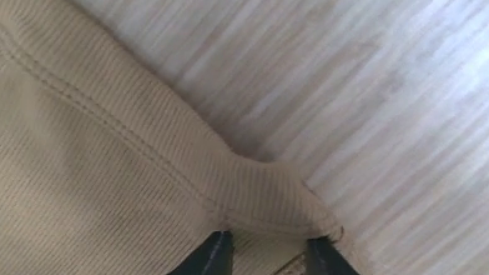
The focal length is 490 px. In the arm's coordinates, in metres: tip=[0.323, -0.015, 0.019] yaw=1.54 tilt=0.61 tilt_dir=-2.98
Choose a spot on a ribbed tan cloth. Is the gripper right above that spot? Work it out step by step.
Ribbed tan cloth: pixel (46, 180)
Going straight down, the gripper lands at: (266, 246)
Offset right in the image ≈ -0.073 m
Offset up in the image ≈ 0.017 m
Image right, in the arm's axes = (cos(yaw), sin(yaw)) = (cos(1.54), sin(1.54)) = (0.031, 1.000)
Image up, in the arm's axes = (-sin(yaw), cos(yaw)) = (-1.000, 0.031)
Move = offset right · image right + offset up · image up = -0.073 · (0.031, 1.000) + 0.017 · (-1.000, 0.031) = (-0.019, -0.072) m
New position = tip + move = (0.323, -0.015) + (-0.019, -0.072) = (0.304, -0.087) m
Distance to move = √((-0.019)² + (-0.072)²) = 0.074 m
Lined up (within 0.02 m)? 0.074 ≥ 0.02, so no
